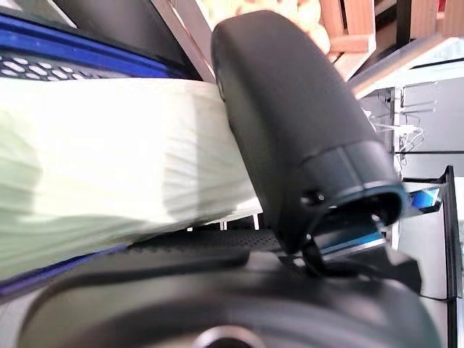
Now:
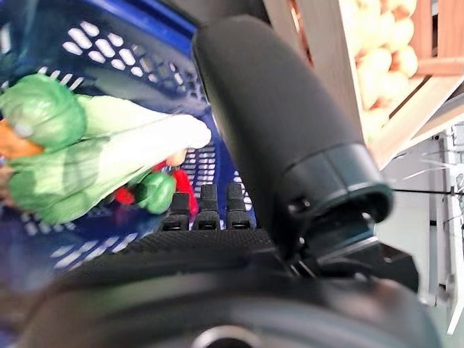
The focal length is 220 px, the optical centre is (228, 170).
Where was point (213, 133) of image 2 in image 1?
hidden
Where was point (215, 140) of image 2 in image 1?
hidden
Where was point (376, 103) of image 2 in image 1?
hidden
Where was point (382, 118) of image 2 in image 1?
hidden
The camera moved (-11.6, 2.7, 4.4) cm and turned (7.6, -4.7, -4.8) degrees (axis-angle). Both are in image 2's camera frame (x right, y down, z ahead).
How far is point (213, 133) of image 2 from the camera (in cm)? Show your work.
Same point in image 1: hidden, so can't triangulate
Depth by eye ≈ 51.4 cm
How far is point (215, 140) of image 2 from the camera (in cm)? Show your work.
Same point in image 1: hidden, so can't triangulate
Depth by eye ≈ 50.7 cm
